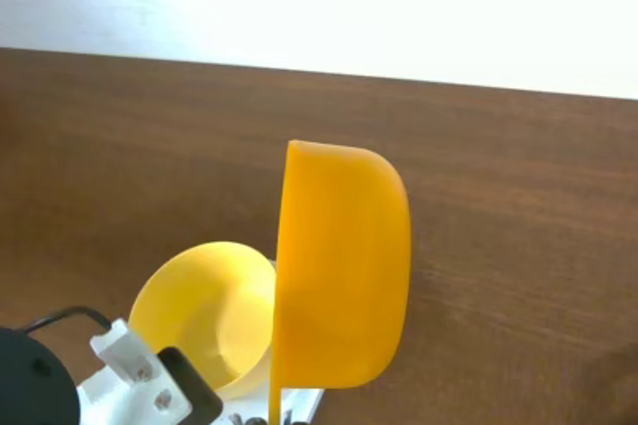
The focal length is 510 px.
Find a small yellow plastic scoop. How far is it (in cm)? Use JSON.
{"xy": [343, 259], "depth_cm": 10.1}
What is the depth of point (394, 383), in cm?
38.2
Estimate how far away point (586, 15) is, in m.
0.410
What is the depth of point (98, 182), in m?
0.613
